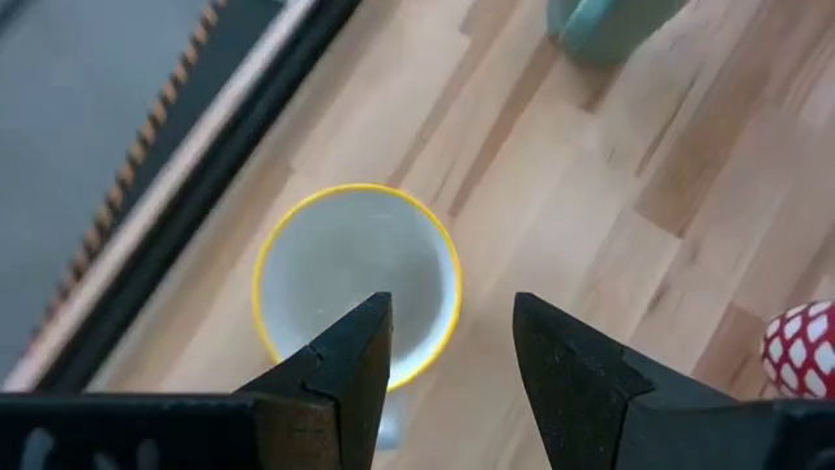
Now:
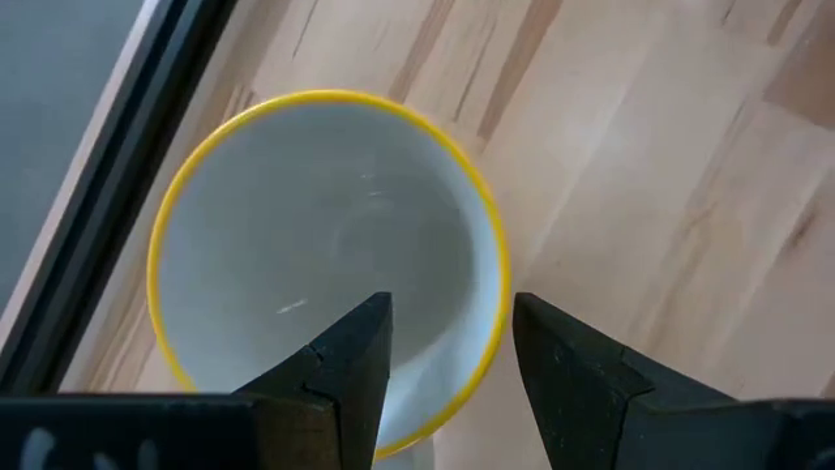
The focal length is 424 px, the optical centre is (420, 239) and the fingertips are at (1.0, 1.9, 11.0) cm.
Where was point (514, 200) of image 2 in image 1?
[471, 259]
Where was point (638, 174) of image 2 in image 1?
[554, 251]
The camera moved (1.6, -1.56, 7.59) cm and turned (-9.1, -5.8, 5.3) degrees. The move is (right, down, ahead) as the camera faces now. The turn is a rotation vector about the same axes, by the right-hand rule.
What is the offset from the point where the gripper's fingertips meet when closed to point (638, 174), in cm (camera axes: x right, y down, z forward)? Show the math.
Match in image 1: (554, 251)
Lens distortion: small
Without the rotation = (554, 251) rotated by (9.1, 5.8, -5.3) degrees = (602, 167)
Disparity in x = 602 - 638 = -36 px
Pixels from centre = 602 - 420 = 182 px
Depth = (focal length * move right - pixels from centre * move ahead) / disparity = (424 * 1.6 - 182 * 7.59) / (-36) = (678.4 - 1381.38) / (-36) = -702.98 / (-36) = 19.5 cm
Right of the camera = (x - centre x) * depth / focal length = (638 - 420) * 19.5 / 424 = 10.0 cm
Down from the camera = (y - centre y) * depth / focal length = (174 - 239) * 19.5 / 424 = -3.0 cm
Offset = (right, down, depth) - fingertips = (10.0, -3.0, 19.5) - (1.0, 1.9, 11.0) = (9.0, -4.9, 8.5) cm
Between the fingers? no
